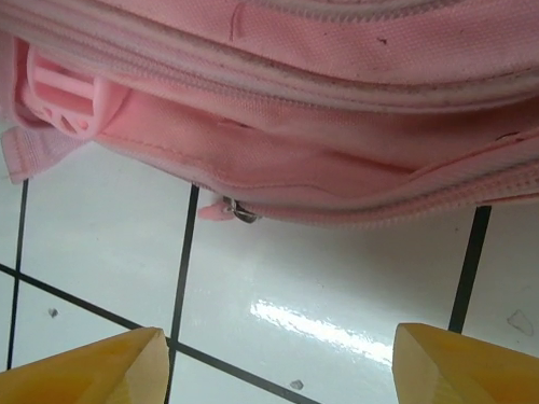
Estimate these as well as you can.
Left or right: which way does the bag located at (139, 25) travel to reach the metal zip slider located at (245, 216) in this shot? right
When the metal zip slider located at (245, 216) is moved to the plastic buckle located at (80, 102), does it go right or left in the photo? left
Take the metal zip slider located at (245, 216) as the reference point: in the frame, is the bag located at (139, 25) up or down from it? up
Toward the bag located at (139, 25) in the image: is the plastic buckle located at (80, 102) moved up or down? up
